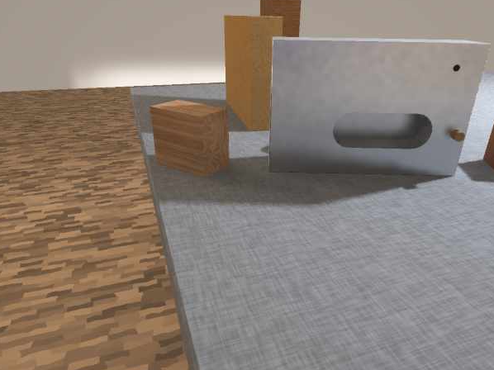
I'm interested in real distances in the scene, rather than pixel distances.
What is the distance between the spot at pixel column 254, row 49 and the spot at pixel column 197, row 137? 6.4 inches.
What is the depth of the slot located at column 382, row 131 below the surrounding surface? 1.1 inches.
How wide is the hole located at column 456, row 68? 0.2 inches.
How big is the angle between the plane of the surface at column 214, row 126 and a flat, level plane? 90 degrees.
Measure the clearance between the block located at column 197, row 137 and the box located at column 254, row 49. 4.2 inches.
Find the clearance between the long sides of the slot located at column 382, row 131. 1.3 inches.
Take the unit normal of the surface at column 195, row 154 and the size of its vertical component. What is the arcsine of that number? 0 degrees.
